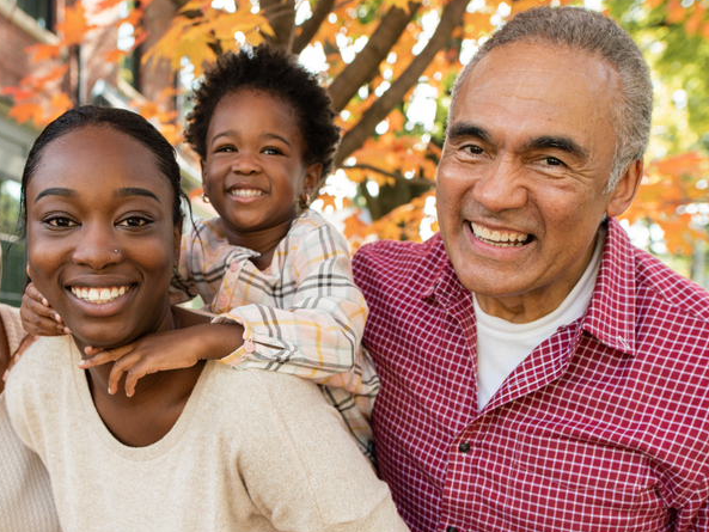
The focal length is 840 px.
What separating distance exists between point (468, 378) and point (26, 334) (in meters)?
1.03

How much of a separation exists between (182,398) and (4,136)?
325 inches

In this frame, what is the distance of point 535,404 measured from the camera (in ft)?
5.66

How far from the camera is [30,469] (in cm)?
186

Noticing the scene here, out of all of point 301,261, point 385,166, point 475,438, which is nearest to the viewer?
point 475,438

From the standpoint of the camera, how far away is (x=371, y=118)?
3.31 meters

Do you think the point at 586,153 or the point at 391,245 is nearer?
the point at 586,153

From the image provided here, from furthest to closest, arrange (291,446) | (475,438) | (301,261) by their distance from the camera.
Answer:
(301,261), (475,438), (291,446)

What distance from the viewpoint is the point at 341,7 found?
3690 millimetres

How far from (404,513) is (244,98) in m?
1.29

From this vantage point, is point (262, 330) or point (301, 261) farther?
point (301, 261)

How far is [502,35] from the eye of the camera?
70.4 inches

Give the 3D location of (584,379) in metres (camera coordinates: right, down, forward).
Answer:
(0.44, 0.23, 1.70)

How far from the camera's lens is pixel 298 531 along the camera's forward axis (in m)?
1.49

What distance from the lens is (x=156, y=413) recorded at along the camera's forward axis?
161 cm

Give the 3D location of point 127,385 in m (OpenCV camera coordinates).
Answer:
(-0.42, 0.22, 1.50)

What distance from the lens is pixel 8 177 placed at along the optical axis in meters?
9.04

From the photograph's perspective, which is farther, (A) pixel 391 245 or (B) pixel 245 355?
(A) pixel 391 245

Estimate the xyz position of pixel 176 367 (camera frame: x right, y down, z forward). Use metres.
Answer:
(-0.34, 0.19, 1.55)

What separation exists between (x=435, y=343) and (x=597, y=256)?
14.9 inches

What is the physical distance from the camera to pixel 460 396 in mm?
1820

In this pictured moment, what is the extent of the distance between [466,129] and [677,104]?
9.97 meters

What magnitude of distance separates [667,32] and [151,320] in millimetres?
6863
